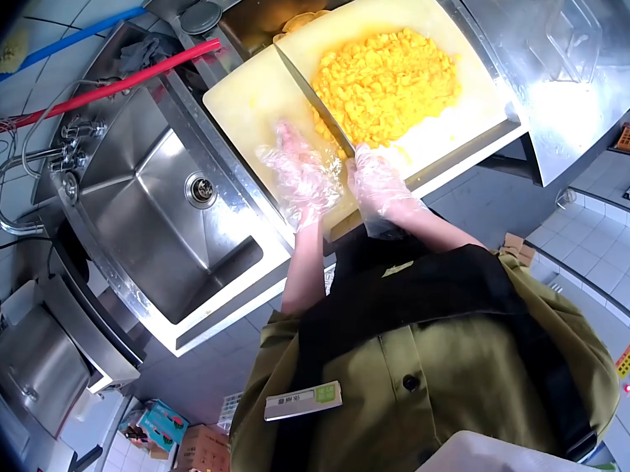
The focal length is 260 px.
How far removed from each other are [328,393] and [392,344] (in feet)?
0.22

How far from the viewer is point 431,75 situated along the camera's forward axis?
33.4 centimetres

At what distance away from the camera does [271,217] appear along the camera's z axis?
0.44 m

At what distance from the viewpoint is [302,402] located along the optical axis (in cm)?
18.2

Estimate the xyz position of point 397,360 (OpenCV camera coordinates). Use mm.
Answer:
(66, 104, 187)

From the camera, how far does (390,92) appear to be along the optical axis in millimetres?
352

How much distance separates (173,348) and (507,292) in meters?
0.71

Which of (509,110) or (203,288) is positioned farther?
(203,288)

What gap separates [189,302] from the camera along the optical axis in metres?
0.65

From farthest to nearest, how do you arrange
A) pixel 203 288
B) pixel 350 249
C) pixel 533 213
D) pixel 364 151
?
pixel 533 213
pixel 203 288
pixel 350 249
pixel 364 151

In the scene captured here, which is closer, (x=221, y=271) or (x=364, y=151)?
(x=364, y=151)

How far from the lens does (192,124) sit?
15.27 inches

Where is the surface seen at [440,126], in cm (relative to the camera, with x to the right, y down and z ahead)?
(20.8, -18.8, 37.2)

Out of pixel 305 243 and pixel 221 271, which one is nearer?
pixel 305 243

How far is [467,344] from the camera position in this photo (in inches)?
6.57

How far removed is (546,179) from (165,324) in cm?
97.5

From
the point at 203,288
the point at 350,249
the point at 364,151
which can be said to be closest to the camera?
the point at 364,151

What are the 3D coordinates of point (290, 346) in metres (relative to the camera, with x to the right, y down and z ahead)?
(-0.028, 0.116, 0.254)

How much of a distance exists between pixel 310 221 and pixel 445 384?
0.867 ft

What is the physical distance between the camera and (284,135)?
1.122ft

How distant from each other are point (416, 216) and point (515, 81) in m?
0.38

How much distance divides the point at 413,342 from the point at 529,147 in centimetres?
50.8

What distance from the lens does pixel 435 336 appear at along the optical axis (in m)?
0.18
